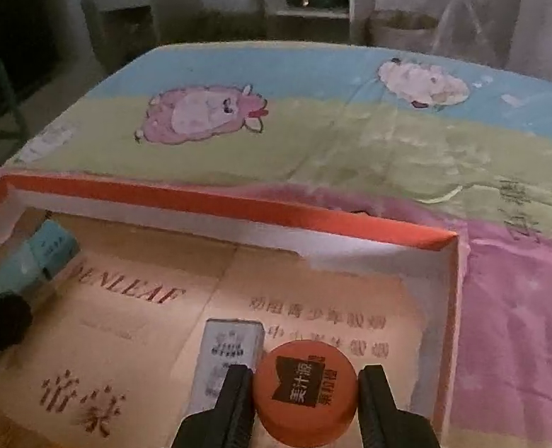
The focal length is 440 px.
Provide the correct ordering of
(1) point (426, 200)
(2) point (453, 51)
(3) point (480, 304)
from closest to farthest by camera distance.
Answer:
(3) point (480, 304), (1) point (426, 200), (2) point (453, 51)

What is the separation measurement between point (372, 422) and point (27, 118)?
2.412m

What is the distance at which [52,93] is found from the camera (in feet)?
7.201

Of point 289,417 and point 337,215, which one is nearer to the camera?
point 289,417

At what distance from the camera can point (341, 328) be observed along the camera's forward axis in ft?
0.621

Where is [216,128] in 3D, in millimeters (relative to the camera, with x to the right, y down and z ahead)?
(-48, -77, 343)

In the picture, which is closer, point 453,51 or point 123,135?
point 123,135

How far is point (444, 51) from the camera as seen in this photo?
3.394 ft

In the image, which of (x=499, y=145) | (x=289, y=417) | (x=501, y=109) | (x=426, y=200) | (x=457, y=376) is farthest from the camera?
(x=501, y=109)

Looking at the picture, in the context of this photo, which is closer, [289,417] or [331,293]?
[289,417]

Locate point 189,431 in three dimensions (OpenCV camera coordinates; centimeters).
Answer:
(-2.1, 4.7, 9.1)

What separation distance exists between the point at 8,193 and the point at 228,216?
0.598ft

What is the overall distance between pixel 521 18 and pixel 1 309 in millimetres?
1398

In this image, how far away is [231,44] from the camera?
0.499m

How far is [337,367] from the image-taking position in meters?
0.117

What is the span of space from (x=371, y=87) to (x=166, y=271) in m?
0.250

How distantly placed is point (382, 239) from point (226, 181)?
0.399ft

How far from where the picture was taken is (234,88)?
39.7 centimetres

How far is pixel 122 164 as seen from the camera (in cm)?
32.1

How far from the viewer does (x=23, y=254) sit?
148mm

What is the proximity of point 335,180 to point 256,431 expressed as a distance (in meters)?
0.165

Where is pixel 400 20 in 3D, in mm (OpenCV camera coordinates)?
(500, -867, 1642)

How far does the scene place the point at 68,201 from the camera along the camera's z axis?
10.52 inches
